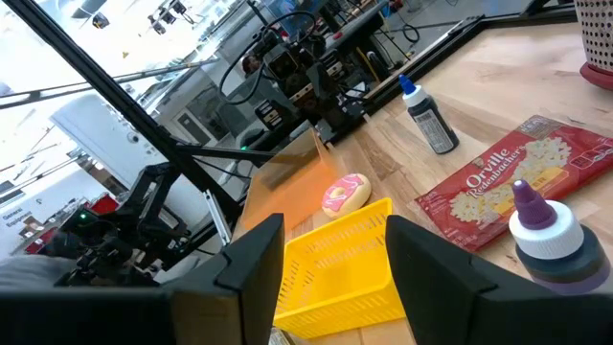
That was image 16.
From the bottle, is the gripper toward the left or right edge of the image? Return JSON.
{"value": "left"}
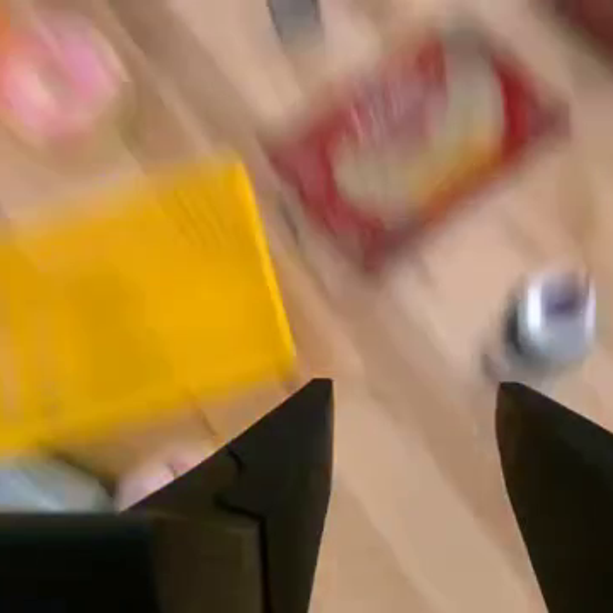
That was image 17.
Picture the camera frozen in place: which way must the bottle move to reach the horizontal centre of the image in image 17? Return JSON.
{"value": "right"}
